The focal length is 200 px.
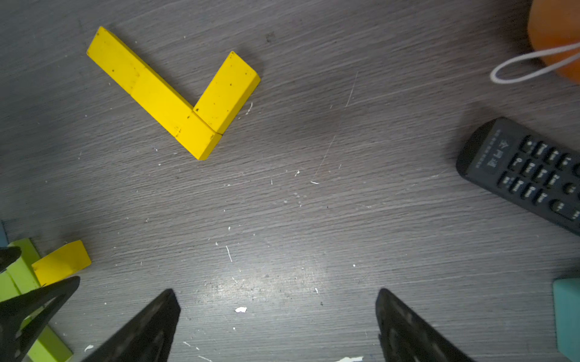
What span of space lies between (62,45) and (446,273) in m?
0.44

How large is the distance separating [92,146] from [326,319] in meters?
0.30

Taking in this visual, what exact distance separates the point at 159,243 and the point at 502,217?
0.32 metres

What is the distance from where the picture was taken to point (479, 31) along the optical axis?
155 millimetres

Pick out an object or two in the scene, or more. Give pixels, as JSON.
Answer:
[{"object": "black remote control", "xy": [526, 172]}]

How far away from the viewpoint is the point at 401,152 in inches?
6.74

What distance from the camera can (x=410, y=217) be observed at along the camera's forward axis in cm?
17.4

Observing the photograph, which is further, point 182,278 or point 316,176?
point 182,278

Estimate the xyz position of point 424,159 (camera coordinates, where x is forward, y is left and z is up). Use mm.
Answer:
(169, -120, 18)

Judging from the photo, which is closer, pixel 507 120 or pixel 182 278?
pixel 507 120

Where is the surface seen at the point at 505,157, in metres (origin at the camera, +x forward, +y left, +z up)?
(0.142, -0.157, 0.016)

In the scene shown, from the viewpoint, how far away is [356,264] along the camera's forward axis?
186mm

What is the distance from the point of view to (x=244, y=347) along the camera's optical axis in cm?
21.5

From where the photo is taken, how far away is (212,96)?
0.595 feet

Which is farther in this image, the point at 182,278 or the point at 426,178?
the point at 182,278

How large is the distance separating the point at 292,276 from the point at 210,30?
9.21 inches

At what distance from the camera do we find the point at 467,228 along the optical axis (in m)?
0.17

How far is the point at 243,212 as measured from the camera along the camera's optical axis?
7.94 inches
